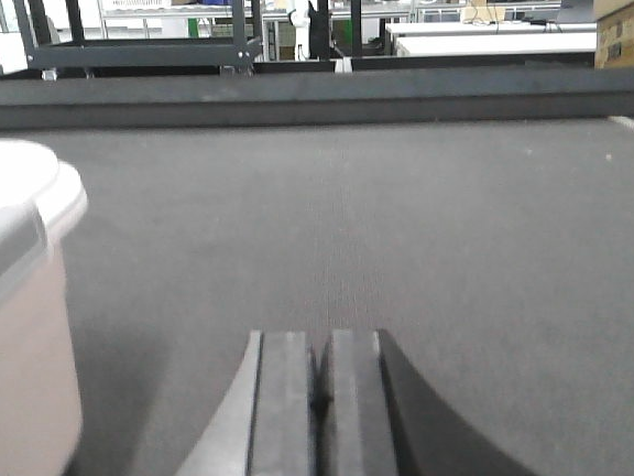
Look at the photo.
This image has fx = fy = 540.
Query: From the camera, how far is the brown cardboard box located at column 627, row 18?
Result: ~1091 millimetres.
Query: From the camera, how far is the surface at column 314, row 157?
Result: ~787 millimetres.
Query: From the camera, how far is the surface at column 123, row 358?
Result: ~370 millimetres.
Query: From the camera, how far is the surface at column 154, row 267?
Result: ~487 millimetres.
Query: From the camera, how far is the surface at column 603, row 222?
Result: ~536 millimetres.
